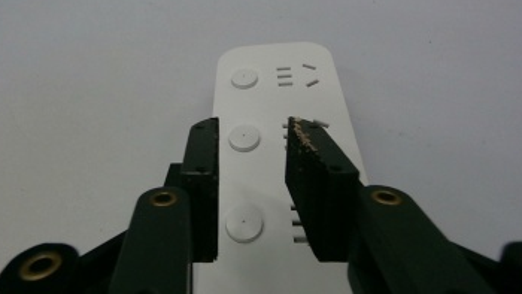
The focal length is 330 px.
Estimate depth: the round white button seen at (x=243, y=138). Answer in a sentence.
The distance between the lens and the round white button seen at (x=243, y=138) is 151mm.
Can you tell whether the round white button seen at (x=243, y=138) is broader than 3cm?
no
